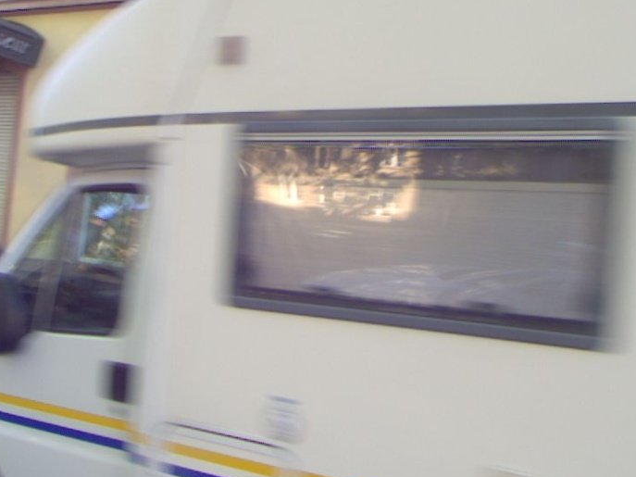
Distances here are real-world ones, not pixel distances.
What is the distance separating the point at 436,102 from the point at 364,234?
47 cm

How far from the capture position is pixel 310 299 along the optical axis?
3065mm

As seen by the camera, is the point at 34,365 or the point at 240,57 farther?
the point at 34,365

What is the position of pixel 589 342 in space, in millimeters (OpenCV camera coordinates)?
(756, 281, 2612)

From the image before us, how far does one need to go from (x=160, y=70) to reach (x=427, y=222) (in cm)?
122

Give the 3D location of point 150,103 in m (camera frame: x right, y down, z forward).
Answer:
(-0.64, -0.49, 3.47)

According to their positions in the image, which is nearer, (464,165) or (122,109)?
(464,165)

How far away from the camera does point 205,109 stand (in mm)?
3309

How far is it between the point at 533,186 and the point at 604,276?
1.06 ft

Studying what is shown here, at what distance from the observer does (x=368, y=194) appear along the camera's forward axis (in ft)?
10.0

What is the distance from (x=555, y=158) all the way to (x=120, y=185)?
183 centimetres

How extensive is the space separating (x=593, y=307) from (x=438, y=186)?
0.60 meters

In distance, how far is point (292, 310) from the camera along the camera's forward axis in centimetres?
308

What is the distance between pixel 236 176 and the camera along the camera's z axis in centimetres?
324

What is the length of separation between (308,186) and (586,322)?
1.03 m

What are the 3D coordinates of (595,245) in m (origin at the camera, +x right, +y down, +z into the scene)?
(0.79, 0.02, 2.67)

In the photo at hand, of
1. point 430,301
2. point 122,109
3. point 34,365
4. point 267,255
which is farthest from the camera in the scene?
point 34,365

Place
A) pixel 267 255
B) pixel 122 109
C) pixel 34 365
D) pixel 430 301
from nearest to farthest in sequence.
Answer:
pixel 430 301, pixel 267 255, pixel 122 109, pixel 34 365

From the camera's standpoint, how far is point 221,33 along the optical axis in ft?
10.9

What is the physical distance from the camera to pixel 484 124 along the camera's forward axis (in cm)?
277

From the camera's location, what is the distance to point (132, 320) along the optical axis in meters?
3.64

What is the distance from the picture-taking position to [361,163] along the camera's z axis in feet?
10.1

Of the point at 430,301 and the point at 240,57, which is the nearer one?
the point at 430,301
